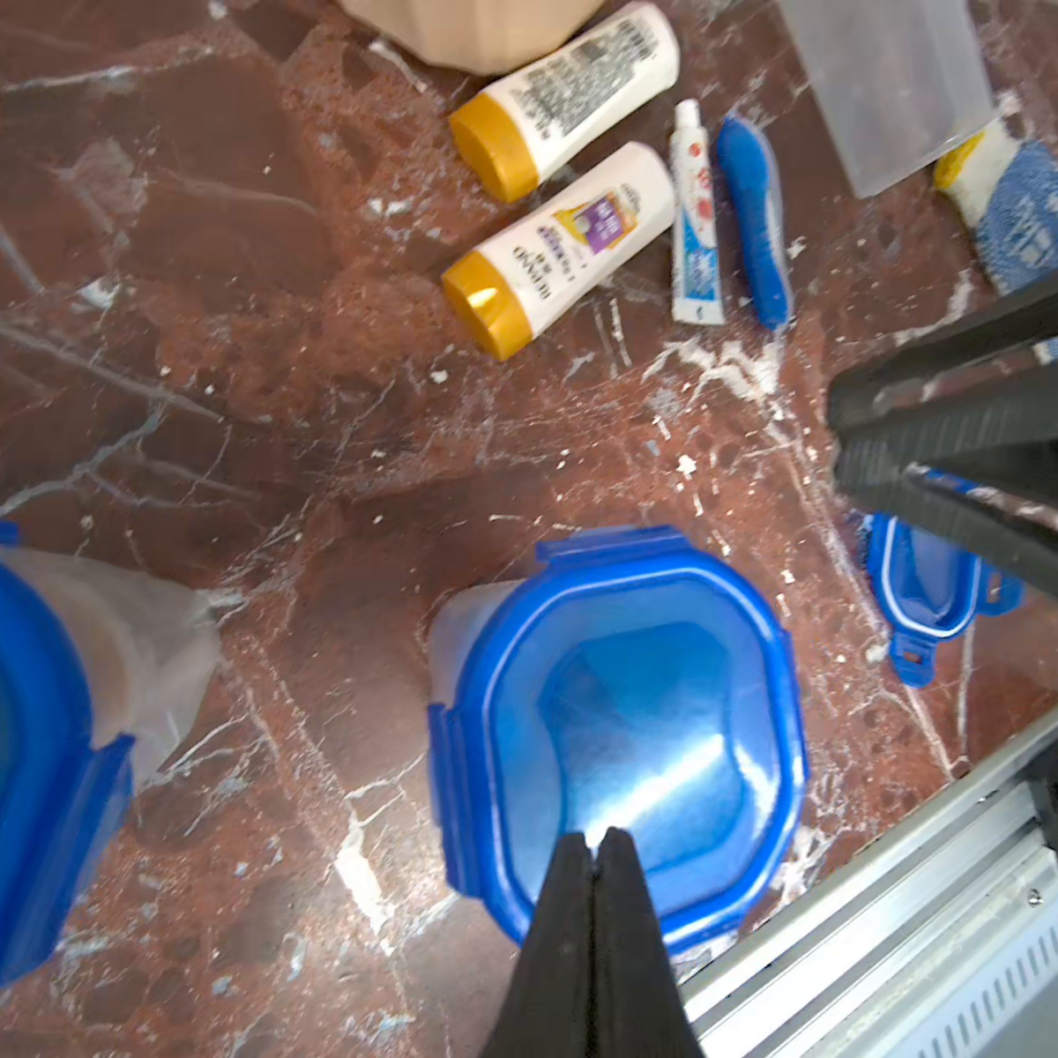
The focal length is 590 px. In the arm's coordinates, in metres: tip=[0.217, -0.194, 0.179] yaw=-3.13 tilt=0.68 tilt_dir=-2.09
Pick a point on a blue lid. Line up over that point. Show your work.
Blue lid: at (624, 714)
Spot straight below the gripper: (545, 810)
Gap right in the image ≈ 0.016 m
Gap up in the image ≈ 0.016 m
Image right, in the arm's axes = (cos(yaw), sin(yaw)) = (cos(-3.13), sin(-3.13)) = (-1.000, -0.012)
Image up, in the arm's axes = (-sin(yaw), cos(yaw)) = (0.012, -1.000)
Move = gap right · image right + gap up · image up = 0.016 · (-1.000, -0.012) + 0.016 · (0.012, -1.000) = (-0.016, -0.016) m
New position = tip + move = (0.217, -0.194) + (-0.016, -0.016) = (0.201, -0.210) m
Length of the move = √((-0.016)² + (-0.016)²) = 0.023 m
Lined up before the move (within 0.02 m)? 0.023 ≥ 0.02, so no
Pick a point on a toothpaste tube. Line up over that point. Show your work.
Toothpaste tube: at (689, 145)
Spot straight below the gripper: (545, 810)
Gap right in the image ≈ 0.115 m
Gap up in the image ≈ 0.254 m
Image right, in the arm's axes = (cos(yaw), sin(yaw)) = (cos(-3.13), sin(-3.13)) = (-1.000, -0.012)
Image up, in the arm's axes = (-sin(yaw), cos(yaw)) = (0.012, -1.000)
Move = gap right · image right + gap up · image up = 0.115 · (-1.000, -0.012) + 0.254 · (0.012, -1.000) = (-0.112, -0.255) m
New position = tip + move = (0.217, -0.194) + (-0.112, -0.255) = (0.105, -0.449) m
Length of the move = √((-0.112)² + (-0.255)²) = 0.279 m
Lined up before the move (within 0.02 m)? 0.279 ≥ 0.02, so no
